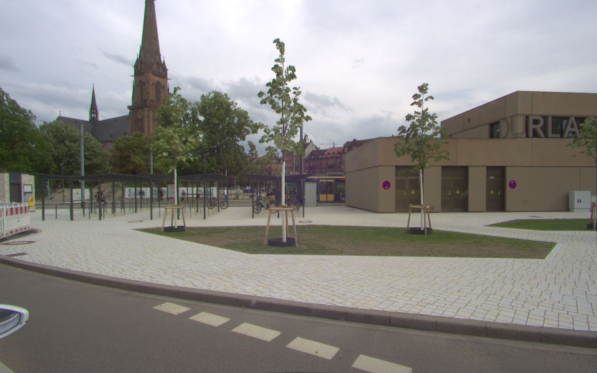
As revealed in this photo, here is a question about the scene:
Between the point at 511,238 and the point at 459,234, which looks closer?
the point at 511,238

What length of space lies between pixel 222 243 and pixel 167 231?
434 centimetres

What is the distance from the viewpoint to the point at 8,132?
54.9 m

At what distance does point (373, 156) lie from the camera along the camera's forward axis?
20072 millimetres

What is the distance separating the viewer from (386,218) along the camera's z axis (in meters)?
17.0

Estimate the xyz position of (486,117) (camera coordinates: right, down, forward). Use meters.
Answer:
(13.79, -5.24, 22.46)

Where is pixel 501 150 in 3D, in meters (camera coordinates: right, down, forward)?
(12.94, -2.54, 19.48)

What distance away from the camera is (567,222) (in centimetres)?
1559

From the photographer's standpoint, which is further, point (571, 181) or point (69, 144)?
point (69, 144)

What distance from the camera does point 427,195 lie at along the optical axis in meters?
19.1

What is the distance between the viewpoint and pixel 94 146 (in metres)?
68.9

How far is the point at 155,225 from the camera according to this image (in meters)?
15.2

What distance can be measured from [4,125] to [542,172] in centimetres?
8087

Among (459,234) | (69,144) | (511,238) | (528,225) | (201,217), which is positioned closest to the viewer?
(511,238)

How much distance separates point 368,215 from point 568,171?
1384 centimetres

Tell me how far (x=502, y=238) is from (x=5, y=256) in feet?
46.9

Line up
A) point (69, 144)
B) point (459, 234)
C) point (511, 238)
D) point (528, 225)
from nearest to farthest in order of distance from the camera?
1. point (511, 238)
2. point (459, 234)
3. point (528, 225)
4. point (69, 144)

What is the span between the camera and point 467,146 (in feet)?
63.4

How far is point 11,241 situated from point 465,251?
42.5ft

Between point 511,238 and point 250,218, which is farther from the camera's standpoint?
point 250,218

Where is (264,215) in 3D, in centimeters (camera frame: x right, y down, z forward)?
(-220, 144, 1960)

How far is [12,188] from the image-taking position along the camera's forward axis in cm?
2181

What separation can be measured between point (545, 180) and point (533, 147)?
7.32 ft
